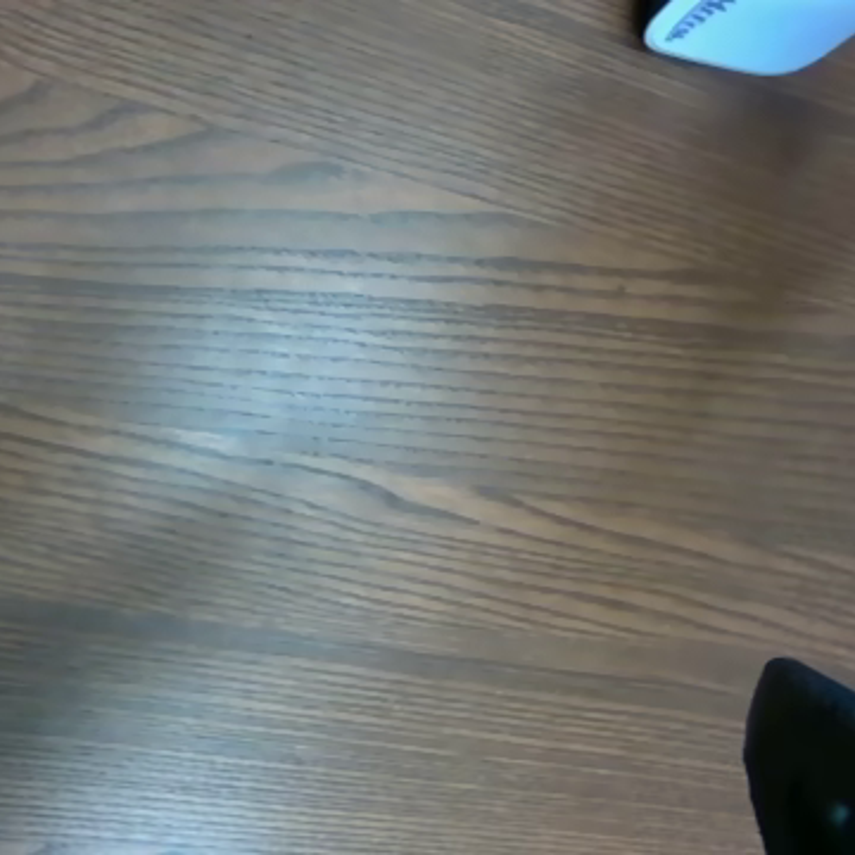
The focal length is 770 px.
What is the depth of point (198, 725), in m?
0.30
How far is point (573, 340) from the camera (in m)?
0.34
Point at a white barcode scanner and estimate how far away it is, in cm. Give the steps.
Pixel: (758, 36)
Endpoints: (644, 38), (846, 38)
Apparent size = 846 - 644 = 202 px
Physical size ≈ 8.3 cm
Distance = focal length * physical size / apparent size = 770 * 8.3 / 202 = 31.6 cm
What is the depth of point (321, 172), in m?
0.31
